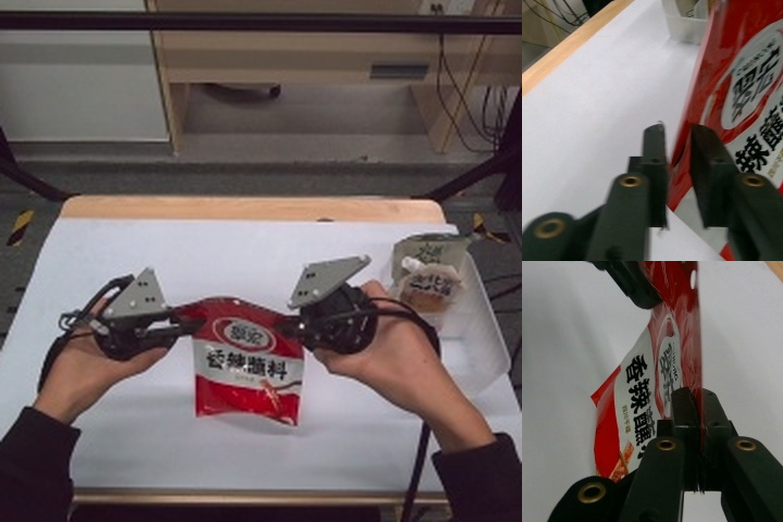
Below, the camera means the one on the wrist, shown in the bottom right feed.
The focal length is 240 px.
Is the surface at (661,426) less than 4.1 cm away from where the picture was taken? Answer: no
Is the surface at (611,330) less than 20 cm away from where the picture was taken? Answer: no
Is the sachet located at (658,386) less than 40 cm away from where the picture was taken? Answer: yes
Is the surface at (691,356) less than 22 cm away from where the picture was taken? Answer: yes
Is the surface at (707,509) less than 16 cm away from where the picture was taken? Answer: no
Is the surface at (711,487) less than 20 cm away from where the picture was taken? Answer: yes
